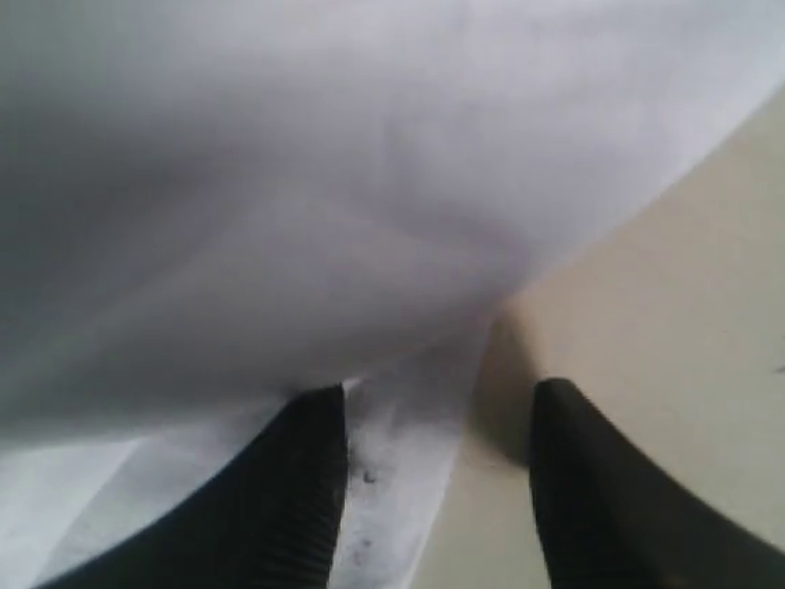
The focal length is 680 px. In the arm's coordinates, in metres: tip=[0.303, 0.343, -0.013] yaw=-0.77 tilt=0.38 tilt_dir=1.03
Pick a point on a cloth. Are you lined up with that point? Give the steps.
Cloth: at (287, 154)
Spot straight below the gripper: (445, 432)
Offset right in the picture ≈ -0.029 m
Offset up in the picture ≈ 0.049 m
Picture right, in the arm's axes = (cos(yaw), sin(yaw)) = (cos(-0.77), sin(-0.77)) = (0.718, -0.696)
Picture up, in the arm's axes = (-sin(yaw), cos(yaw)) = (0.696, 0.718)
Move = offset right × picture right + offset up × picture up = -0.029 × (0.718, -0.696) + 0.049 × (0.696, 0.718) = (0.013, 0.055) m
Target = tip + move = (0.303, 0.343) + (0.013, 0.055) = (0.316, 0.398) m
Distance to move = √(0.013² + 0.055²) = 0.057 m
Lined up (within 0.02 m)? 0.057 ≥ 0.02, so no
